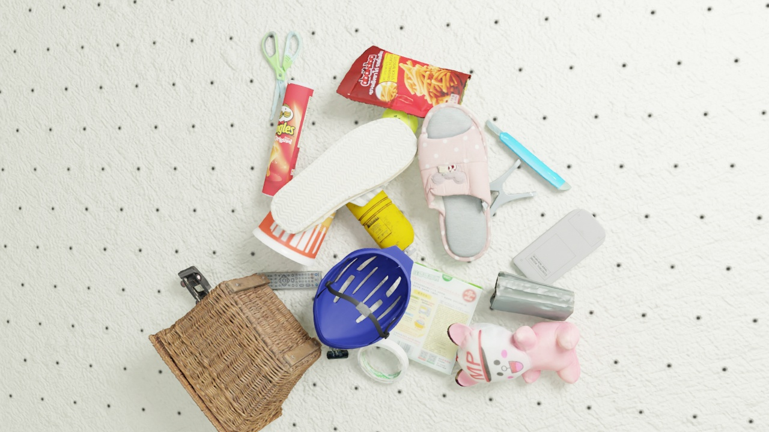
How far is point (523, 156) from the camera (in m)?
0.936
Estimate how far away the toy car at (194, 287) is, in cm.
107.7
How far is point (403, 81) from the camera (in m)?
0.916
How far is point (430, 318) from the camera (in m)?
0.977
